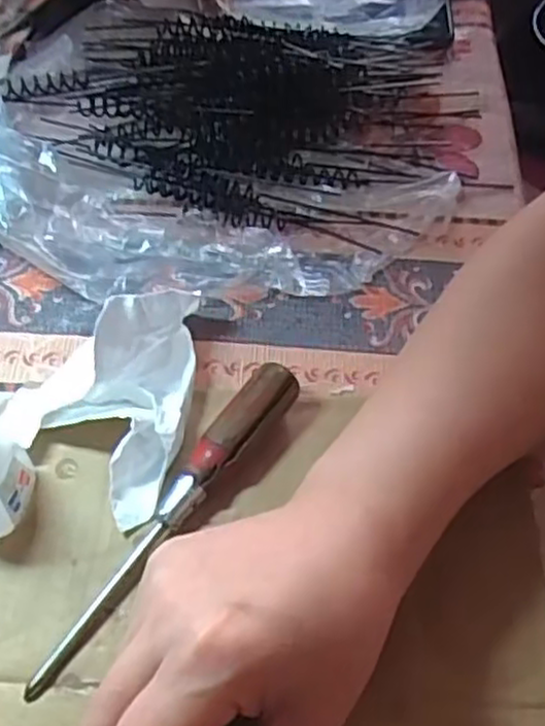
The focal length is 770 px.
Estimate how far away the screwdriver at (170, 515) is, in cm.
30.7
